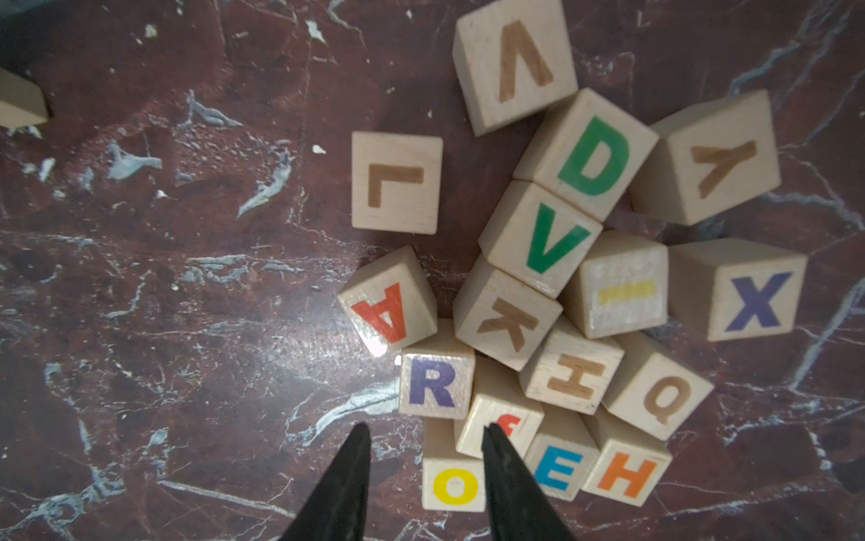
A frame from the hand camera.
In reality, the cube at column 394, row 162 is 1.2 inches wide.
